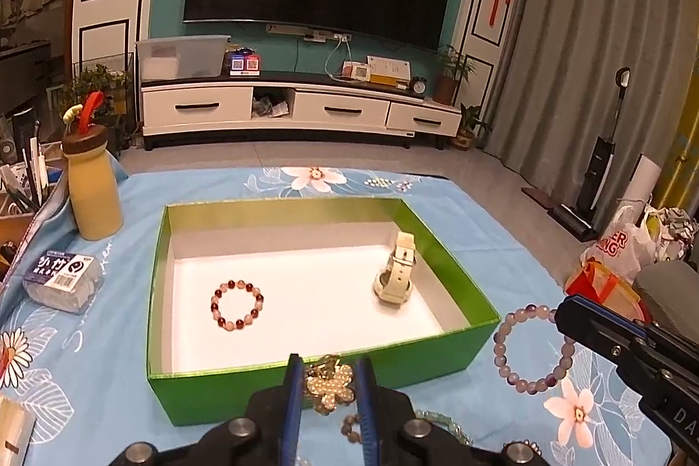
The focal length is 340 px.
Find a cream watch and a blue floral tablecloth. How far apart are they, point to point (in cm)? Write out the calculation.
Cream watch: at (396, 271), depth ≈ 32.6 cm
Blue floral tablecloth: at (96, 423), depth ≈ 20.4 cm
Gap across the image ≈ 27.9 cm
Depth gap = 32.6 - 20.4 = 12.2 cm
Total distance = √(gap across the image² + depth gap²) = √(27.9² + 12.2²) = 30.5 cm
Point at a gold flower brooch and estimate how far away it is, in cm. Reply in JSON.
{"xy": [328, 384], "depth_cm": 12.5}
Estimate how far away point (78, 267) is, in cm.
28.2
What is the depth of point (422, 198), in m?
0.579
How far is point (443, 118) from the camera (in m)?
2.043
